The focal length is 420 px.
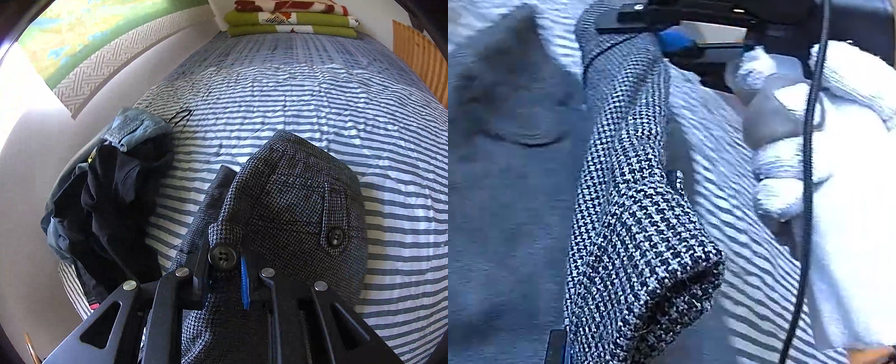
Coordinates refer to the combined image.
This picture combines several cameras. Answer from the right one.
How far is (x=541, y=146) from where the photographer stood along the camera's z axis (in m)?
0.272

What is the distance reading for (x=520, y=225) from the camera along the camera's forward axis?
22.1cm

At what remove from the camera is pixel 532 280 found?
0.668 feet

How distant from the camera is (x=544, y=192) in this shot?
0.810ft
